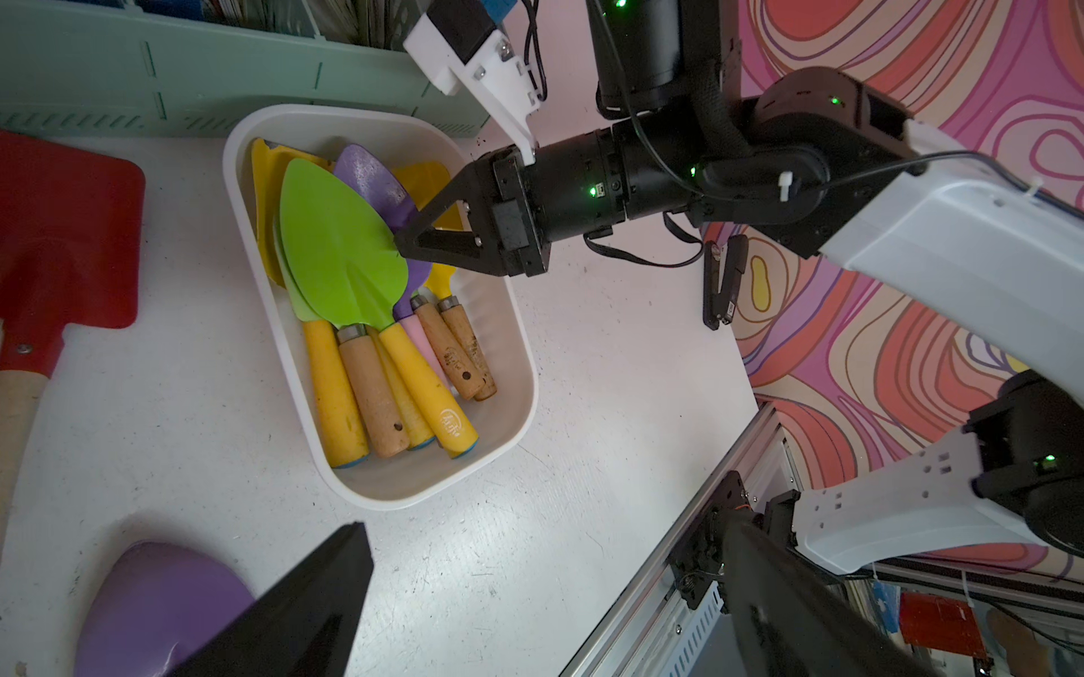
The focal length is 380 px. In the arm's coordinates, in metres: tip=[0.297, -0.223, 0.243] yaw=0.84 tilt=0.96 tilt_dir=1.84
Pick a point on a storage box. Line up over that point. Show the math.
Storage box: pixel (411, 499)
Going straight down, the gripper lands at: (371, 495)
Offset right in the picture ≈ 0.023 m
Offset up in the picture ≈ -0.003 m
Picture right, in the arm's axes = (cos(yaw), sin(yaw)) = (cos(0.84), sin(0.84)) = (0.667, 0.745)
Picture up, in the arm's axes = (-sin(yaw), cos(yaw)) = (-0.745, 0.667)
Move = offset right × picture right + offset up × picture up = 0.023 × (0.667, 0.745) + (-0.003) × (-0.745, 0.667) = (0.018, 0.015) m
Target = tip + move = (0.297, -0.223) + (0.018, 0.015) = (0.315, -0.208) m
Distance to move = √(0.018² + 0.015²) = 0.023 m
Lined up before moving (within 0.02 m)? 0.023 ≥ 0.02, so no
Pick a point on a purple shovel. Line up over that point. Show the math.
Purple shovel: pixel (152, 603)
Going straight down, the gripper lands at: (371, 495)
Offset right in the picture ≈ -0.089 m
Offset up in the picture ≈ -0.049 m
Picture right, in the arm's axes = (cos(yaw), sin(yaw)) = (cos(0.84), sin(0.84)) = (0.667, 0.745)
Picture up, in the arm's axes = (-sin(yaw), cos(yaw)) = (-0.745, 0.667)
Move = offset right × picture right + offset up × picture up = -0.089 × (0.667, 0.745) + (-0.049) × (-0.745, 0.667) = (-0.023, -0.099) m
Target = tip + move = (0.297, -0.223) + (-0.023, -0.099) = (0.274, -0.322) m
Distance to move = √((-0.023)² + (-0.099)²) = 0.102 m
Lined up before moving (within 0.02 m)? 0.102 ≥ 0.02, so no
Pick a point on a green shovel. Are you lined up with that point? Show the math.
Green shovel: pixel (339, 246)
Going straight down, the gripper lands at: (371, 495)
Offset right in the picture ≈ -0.035 m
Offset up in the picture ≈ 0.144 m
Picture right, in the arm's axes = (cos(yaw), sin(yaw)) = (cos(0.84), sin(0.84)) = (0.667, 0.745)
Picture up, in the arm's axes = (-sin(yaw), cos(yaw)) = (-0.745, 0.667)
Move = offset right × picture right + offset up × picture up = -0.035 × (0.667, 0.745) + 0.144 × (-0.745, 0.667) = (-0.131, 0.070) m
Target = tip + move = (0.297, -0.223) + (-0.131, 0.070) = (0.166, -0.153) m
Distance to move = √((-0.131)² + 0.070²) = 0.149 m
Lined up (within 0.02 m)? 0.149 ≥ 0.02, so no
